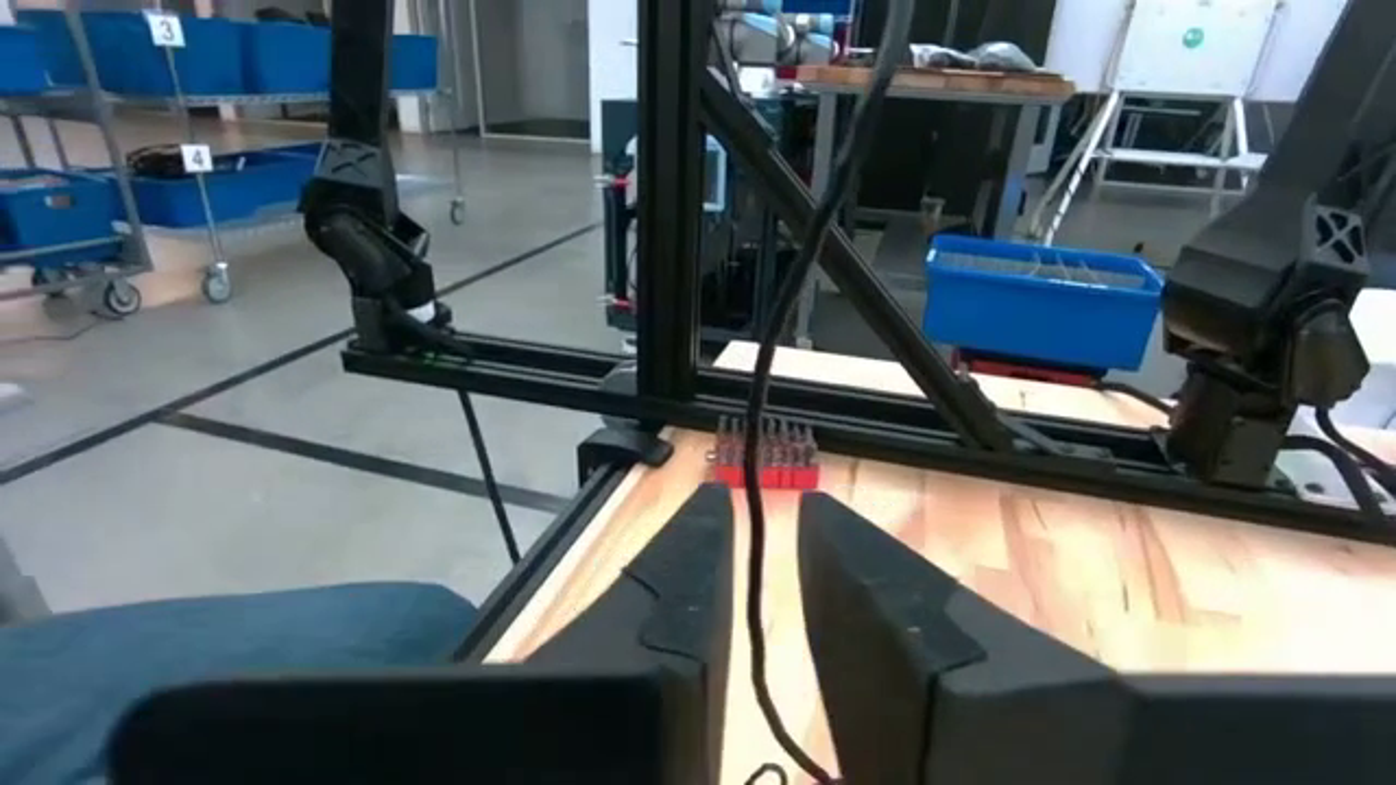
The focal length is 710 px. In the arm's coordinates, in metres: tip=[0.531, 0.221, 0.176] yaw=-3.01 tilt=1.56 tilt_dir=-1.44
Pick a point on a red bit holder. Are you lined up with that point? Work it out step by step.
Red bit holder: at (788, 454)
Where the gripper would land if lowered straight down: below the image
Offset right in the image ≈ 0.045 m
Offset up in the image ≈ 0.306 m
Image right, in the arm's axes = (cos(yaw), sin(yaw)) = (cos(-3.01), sin(-3.01)) = (-0.991, -0.131)
Image up, in the arm's axes = (-sin(yaw), cos(yaw)) = (0.131, -0.991)
Move = offset right × image right + offset up × image up = 0.045 × (-0.991, -0.131) + 0.306 × (0.131, -0.991) = (-0.005, -0.309) m
Goal = tip + move = (0.531, 0.221) + (-0.005, -0.309) = (0.526, -0.088) m
Length of the move = √((-0.005)² + (-0.309)²) = 0.309 m
Lined up (within 0.02 m)? 0.309 ≥ 0.02, so no
